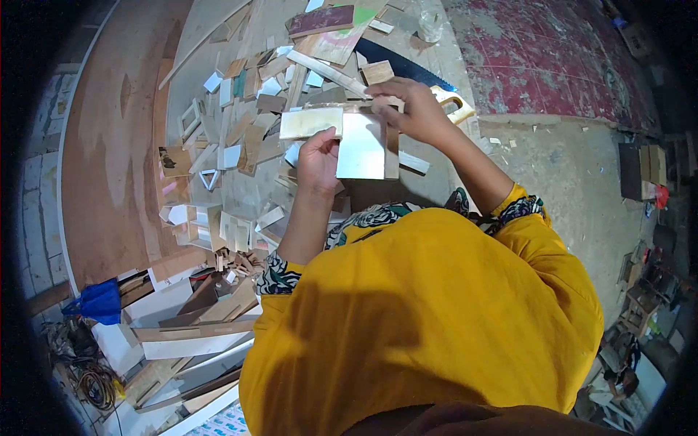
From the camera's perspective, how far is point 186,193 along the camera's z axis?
65.6cm

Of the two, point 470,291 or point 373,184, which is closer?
point 470,291

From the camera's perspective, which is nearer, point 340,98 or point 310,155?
point 310,155

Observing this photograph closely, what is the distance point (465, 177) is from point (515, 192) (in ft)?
0.285

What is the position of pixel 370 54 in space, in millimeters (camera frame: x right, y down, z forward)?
(24, -448, 459)

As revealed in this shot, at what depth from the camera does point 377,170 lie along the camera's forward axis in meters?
0.340

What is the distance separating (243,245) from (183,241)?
1.253 feet

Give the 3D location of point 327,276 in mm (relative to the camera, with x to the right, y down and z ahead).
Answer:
(-40, 61, 265)

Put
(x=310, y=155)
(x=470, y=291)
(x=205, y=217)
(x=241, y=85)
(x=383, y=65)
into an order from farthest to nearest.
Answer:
(x=205, y=217), (x=241, y=85), (x=383, y=65), (x=310, y=155), (x=470, y=291)

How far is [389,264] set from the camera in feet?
0.787

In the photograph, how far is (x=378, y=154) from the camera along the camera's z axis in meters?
0.341

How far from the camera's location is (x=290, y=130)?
0.322m

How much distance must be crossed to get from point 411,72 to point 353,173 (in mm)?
350

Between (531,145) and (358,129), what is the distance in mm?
1290

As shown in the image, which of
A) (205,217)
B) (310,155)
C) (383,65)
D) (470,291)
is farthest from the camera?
(205,217)

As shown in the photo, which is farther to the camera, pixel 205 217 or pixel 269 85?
pixel 205 217

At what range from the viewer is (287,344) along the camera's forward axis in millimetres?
205

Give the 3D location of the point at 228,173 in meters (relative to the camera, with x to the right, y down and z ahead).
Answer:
(-0.415, -0.163, 0.601)

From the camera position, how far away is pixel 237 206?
621 mm

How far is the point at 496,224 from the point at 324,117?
12.64 inches

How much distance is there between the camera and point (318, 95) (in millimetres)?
507

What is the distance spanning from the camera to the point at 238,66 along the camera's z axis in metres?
0.496

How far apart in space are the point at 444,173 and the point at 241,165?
554mm
